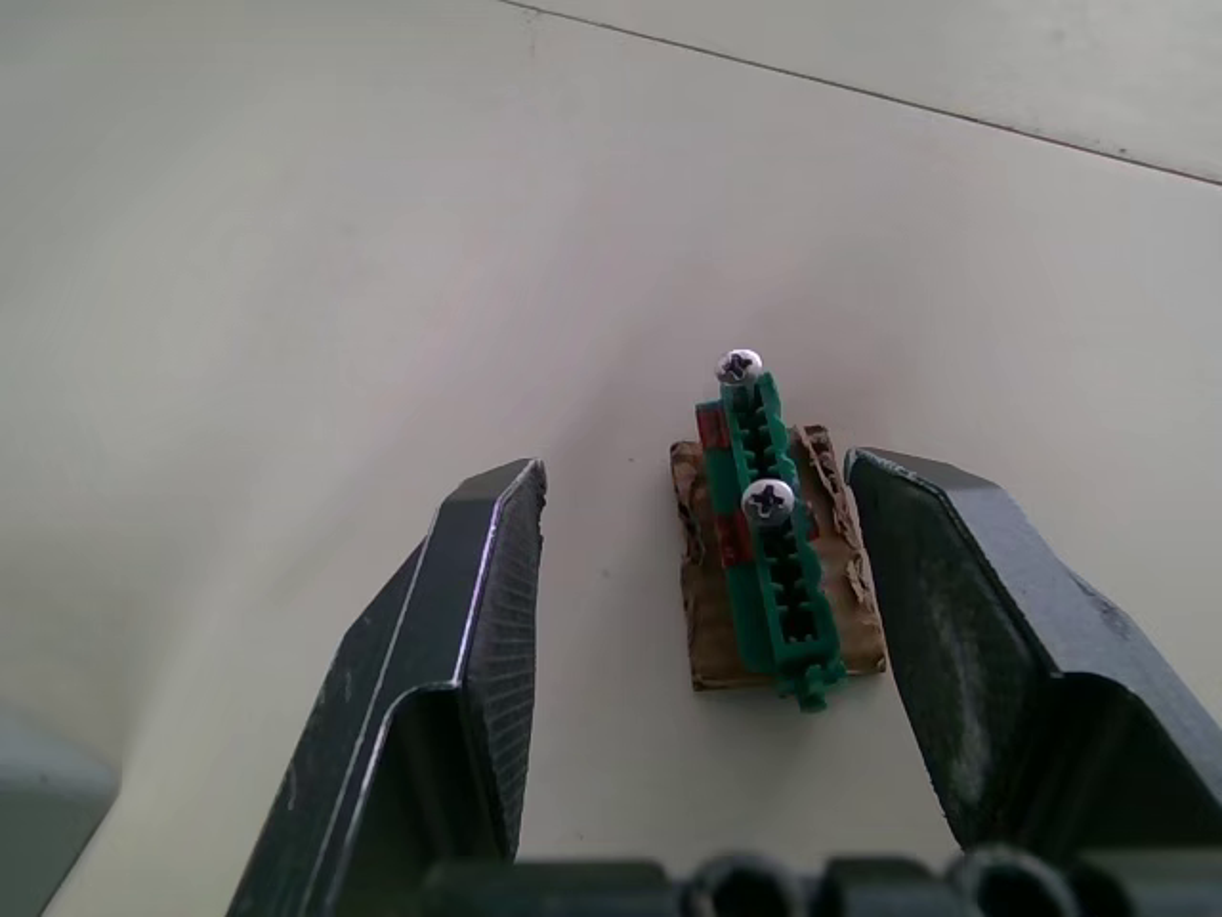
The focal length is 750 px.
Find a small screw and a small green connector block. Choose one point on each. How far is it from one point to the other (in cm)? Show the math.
Small screw: at (766, 497), depth ≈ 9.5 cm
Small green connector block: at (787, 635), depth ≈ 9.0 cm
Gap across the image ≈ 1.6 cm
Depth gap = 9.5 - 9.0 = 0.5 cm
Total distance = sqrt(gap across the image^2 + depth gap^2) = sqrt(1.6^2 + 0.5^2) = 1.7 cm
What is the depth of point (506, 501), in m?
0.081
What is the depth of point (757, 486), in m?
0.096
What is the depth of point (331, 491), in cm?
12.6
